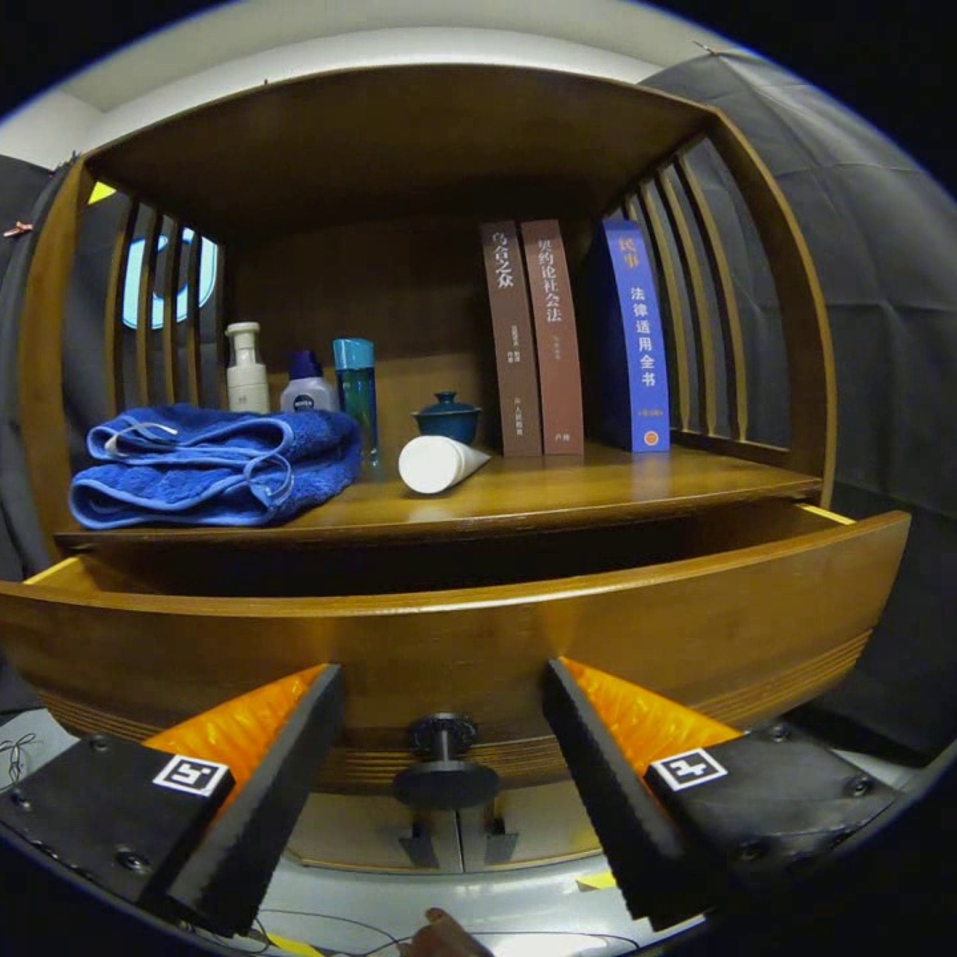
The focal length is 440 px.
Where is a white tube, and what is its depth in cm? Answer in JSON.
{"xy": [439, 460], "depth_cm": 25.4}
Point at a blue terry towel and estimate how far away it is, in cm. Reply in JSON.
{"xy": [202, 467], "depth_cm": 22.4}
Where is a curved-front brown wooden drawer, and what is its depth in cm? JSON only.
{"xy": [729, 626], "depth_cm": 13.7}
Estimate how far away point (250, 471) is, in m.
0.20
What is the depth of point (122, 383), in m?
0.29
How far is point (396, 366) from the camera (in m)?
0.53
